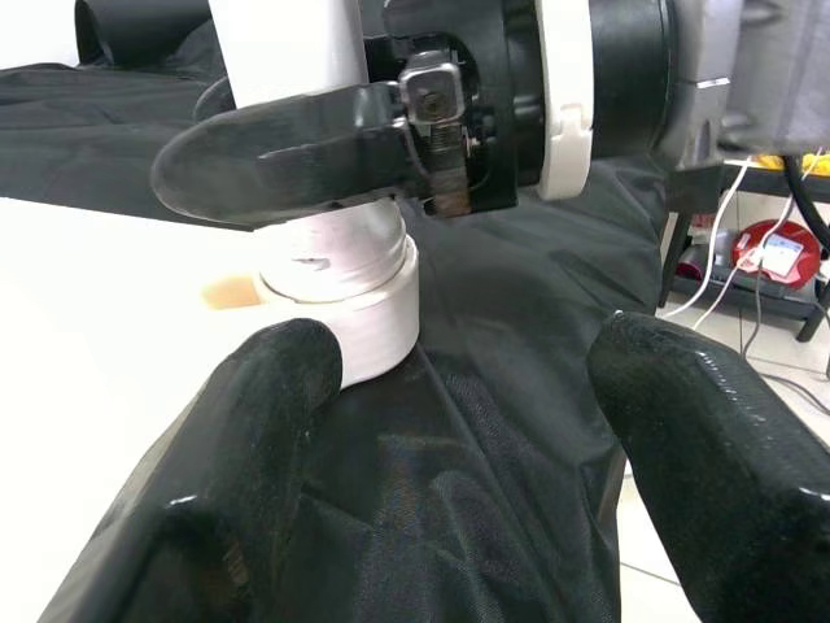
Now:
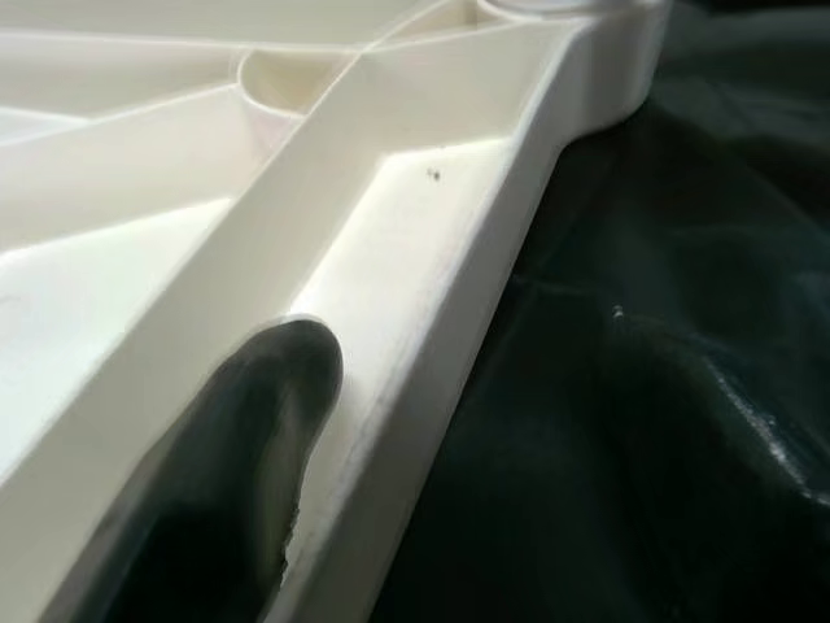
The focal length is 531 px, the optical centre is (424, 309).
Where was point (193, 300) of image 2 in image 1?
out of view
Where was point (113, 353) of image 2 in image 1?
out of view
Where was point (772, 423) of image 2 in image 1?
on the gripper
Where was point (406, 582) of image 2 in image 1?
out of view
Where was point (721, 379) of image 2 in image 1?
on the gripper
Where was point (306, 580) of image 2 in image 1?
out of view
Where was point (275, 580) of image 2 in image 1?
on the gripper
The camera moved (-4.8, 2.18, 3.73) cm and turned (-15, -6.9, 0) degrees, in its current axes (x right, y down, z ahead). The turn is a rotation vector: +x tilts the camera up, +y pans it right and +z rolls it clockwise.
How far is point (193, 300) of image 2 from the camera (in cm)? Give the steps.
Same point in image 1: out of view, so can't triangulate
Depth by eye ≈ 11.0 cm
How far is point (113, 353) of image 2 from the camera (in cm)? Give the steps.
Same point in image 1: out of view, so can't triangulate
Depth by eye ≈ 9.6 cm
